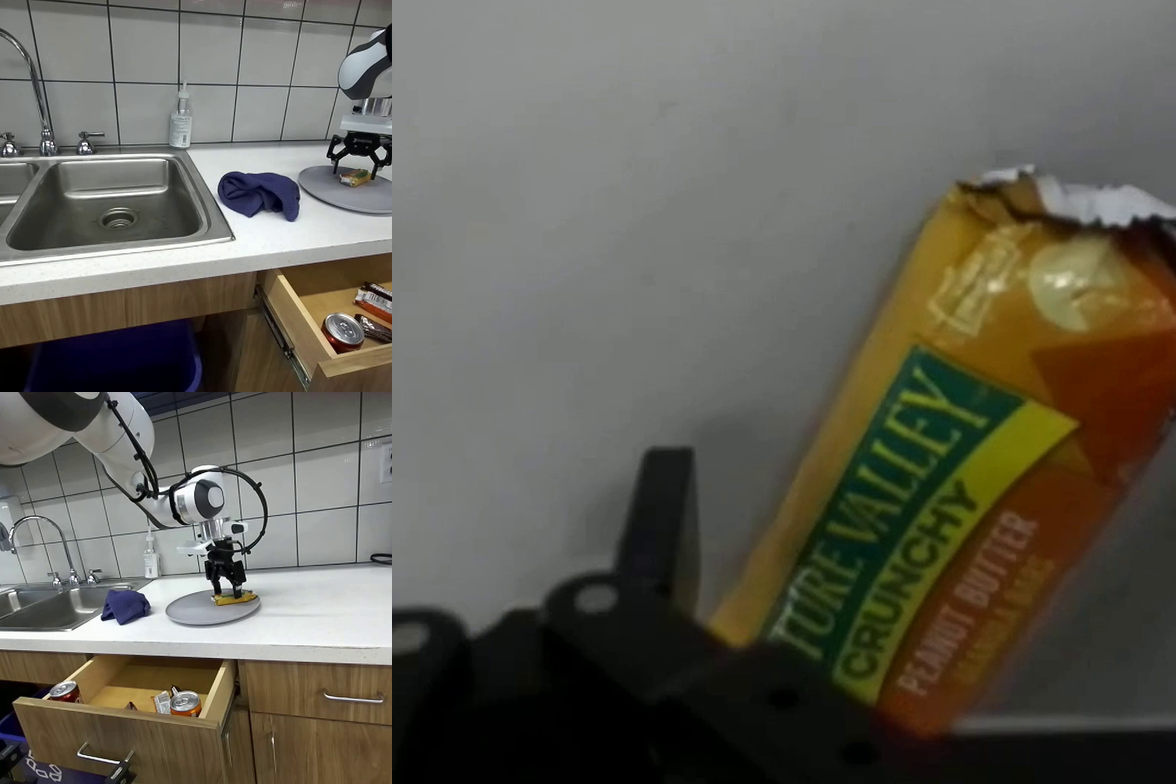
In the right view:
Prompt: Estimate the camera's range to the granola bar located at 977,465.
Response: 147 mm

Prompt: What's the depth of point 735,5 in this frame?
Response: 151 mm

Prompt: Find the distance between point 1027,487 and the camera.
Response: 147 mm

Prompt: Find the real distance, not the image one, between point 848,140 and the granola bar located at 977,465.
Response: 51 mm

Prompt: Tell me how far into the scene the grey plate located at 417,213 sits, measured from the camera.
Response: 164 mm

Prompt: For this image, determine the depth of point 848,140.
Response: 157 mm

